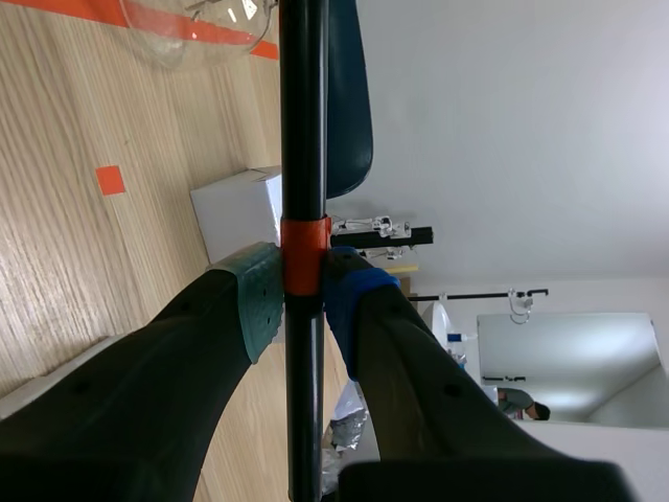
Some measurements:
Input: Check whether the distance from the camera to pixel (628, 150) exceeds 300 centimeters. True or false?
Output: False
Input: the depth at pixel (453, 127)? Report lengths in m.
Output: 1.566 meters
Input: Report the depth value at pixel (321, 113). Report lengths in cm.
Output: 10.9 centimeters
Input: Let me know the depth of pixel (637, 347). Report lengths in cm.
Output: 235.1 centimeters
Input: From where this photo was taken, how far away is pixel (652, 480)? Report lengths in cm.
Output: 203.5 centimeters
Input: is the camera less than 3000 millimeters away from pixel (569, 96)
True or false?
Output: True
